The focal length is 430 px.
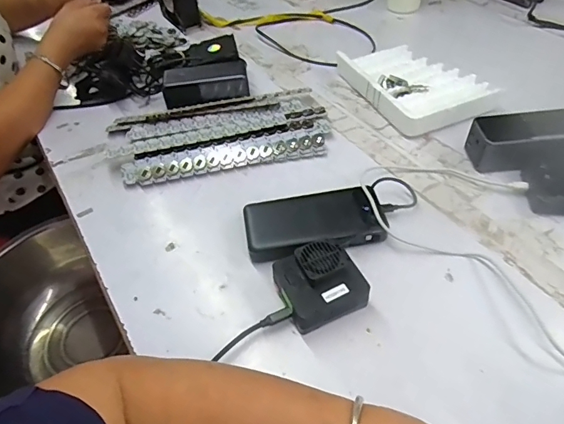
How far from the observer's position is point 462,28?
2.632ft

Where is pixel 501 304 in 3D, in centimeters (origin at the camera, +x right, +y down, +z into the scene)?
(21.4, 9.1, 43.1)

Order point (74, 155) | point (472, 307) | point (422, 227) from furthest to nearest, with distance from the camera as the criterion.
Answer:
point (74, 155)
point (422, 227)
point (472, 307)

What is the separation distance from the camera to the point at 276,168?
1.922 feet

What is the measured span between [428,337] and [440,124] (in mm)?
311

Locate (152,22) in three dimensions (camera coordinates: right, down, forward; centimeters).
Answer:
(-27.0, -39.4, 89.8)

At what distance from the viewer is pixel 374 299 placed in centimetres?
44.4

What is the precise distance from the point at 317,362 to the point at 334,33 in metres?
0.63

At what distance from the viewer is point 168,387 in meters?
0.27

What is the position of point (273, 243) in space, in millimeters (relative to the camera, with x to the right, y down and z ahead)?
(-10, 34, 472)

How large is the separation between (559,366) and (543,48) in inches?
22.30

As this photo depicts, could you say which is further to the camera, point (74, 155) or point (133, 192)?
point (74, 155)

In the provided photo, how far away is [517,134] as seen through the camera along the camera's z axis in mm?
527

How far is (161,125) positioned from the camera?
640 millimetres

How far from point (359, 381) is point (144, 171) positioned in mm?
373

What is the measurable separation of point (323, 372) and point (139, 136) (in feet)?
1.37

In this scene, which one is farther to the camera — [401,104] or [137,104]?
[137,104]

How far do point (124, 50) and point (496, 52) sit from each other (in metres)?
0.61

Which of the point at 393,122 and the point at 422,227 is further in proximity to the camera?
the point at 393,122

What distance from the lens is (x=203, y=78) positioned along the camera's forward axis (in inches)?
25.79

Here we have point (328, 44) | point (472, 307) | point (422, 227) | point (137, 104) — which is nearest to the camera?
point (472, 307)

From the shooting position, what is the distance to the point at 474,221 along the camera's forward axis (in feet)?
1.65

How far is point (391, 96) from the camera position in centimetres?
62.6
